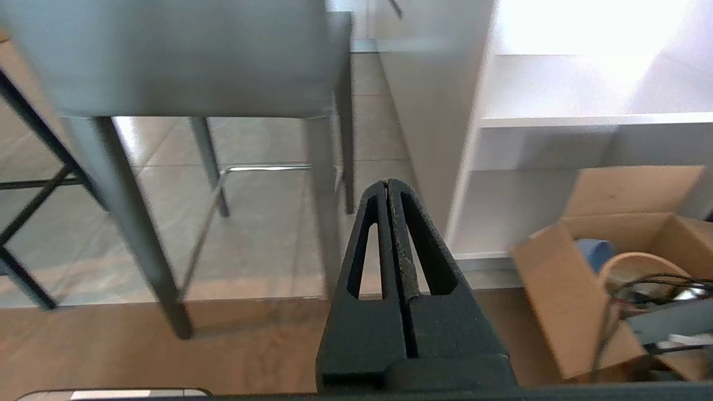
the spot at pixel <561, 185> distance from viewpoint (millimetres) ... 1034
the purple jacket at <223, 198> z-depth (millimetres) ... purple jacket not found
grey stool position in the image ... <177, 56>
